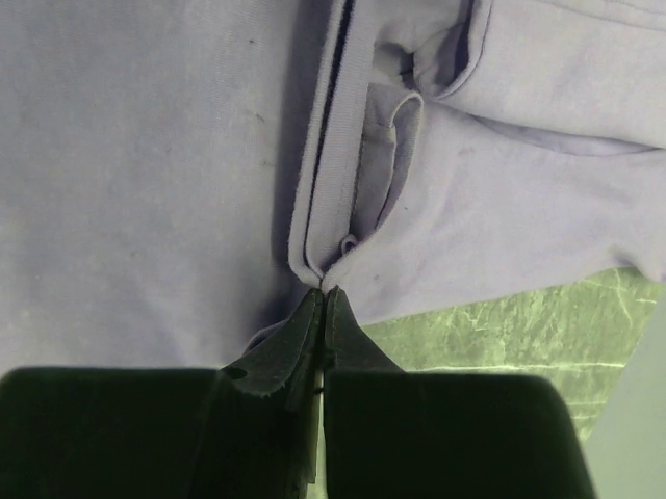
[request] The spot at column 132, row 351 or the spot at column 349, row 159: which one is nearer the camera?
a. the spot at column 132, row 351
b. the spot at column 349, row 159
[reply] b
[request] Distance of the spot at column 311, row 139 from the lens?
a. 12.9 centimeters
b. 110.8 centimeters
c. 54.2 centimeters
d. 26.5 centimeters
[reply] a
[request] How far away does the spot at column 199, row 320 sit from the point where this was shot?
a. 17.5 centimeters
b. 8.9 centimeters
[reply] a
